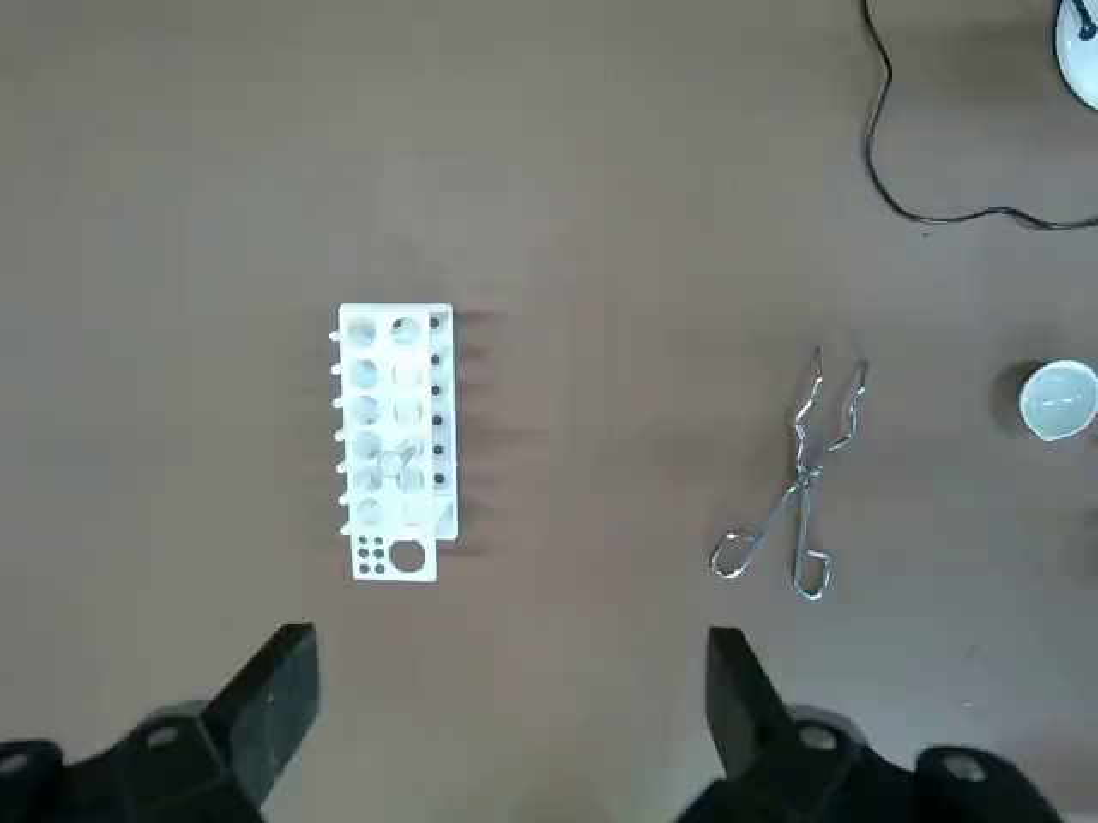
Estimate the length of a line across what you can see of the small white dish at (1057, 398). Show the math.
Real size ≈ 6.8 cm
Edge pixels: (1057, 360), (1057, 439)
Size in the image = 439 - 360 = 79 px
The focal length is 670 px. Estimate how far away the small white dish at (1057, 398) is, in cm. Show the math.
Depth = focal length × real size / size in the image = 670 × 6.8 / 79 = 57.7 cm
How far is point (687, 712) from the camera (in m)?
0.67
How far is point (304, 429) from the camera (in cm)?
62.7
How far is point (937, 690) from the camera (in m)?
0.65
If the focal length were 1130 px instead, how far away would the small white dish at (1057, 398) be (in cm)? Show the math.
Depth = focal length × real size / size in the image = 1130 × 6.8 / 79 = 97.3 cm
